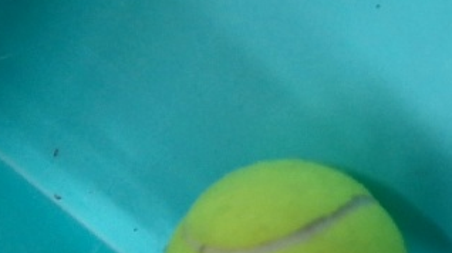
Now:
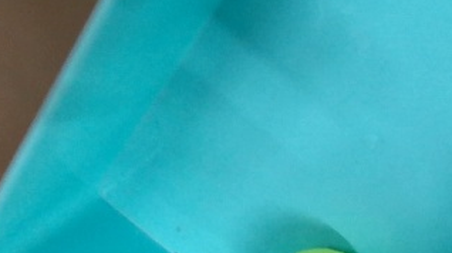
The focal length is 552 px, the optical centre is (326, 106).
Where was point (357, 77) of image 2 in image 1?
out of view
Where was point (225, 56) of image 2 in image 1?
out of view
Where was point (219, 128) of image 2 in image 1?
out of view
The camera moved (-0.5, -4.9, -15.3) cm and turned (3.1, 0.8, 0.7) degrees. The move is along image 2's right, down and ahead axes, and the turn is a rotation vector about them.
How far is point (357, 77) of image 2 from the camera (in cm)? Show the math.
Same point in image 1: out of view, so can't triangulate
Estimated depth ~ 28.9 cm
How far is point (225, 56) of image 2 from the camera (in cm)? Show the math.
Same point in image 1: out of view, so can't triangulate
Estimated depth ~ 30.0 cm
